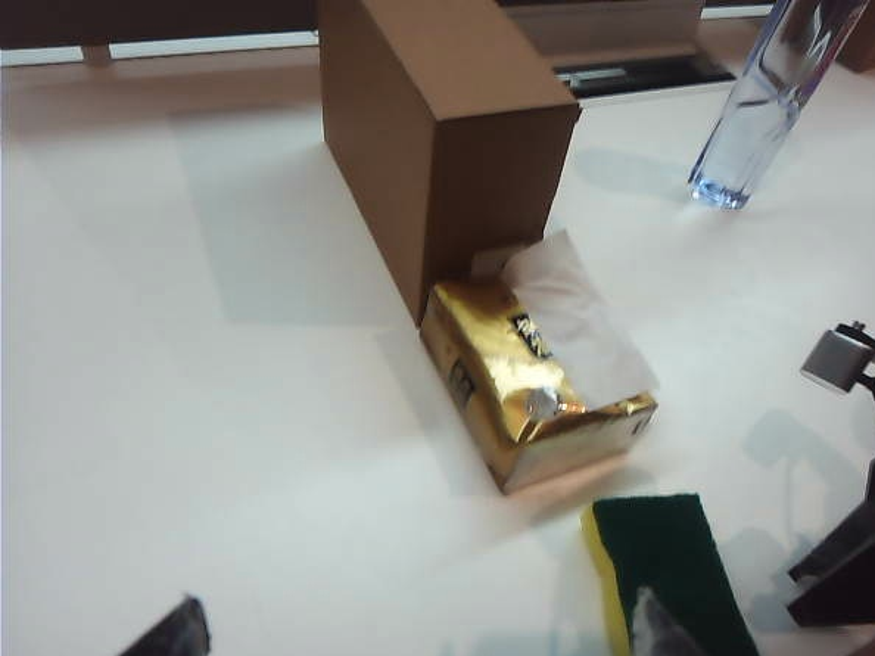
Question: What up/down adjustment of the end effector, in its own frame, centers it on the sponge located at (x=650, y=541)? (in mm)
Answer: Down 198 mm.

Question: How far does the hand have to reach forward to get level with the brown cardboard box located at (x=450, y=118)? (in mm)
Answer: About 307 mm.

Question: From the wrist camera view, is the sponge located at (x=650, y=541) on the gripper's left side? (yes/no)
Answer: No.

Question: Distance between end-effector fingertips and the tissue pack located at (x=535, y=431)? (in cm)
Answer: About 28.6 cm.

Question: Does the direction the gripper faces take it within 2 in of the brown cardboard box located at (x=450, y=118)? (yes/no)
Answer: Yes.

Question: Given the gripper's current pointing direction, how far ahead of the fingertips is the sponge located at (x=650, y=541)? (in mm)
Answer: About 218 mm.

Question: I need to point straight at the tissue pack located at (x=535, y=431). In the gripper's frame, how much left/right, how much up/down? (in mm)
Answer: Right 36 mm, down 142 mm.

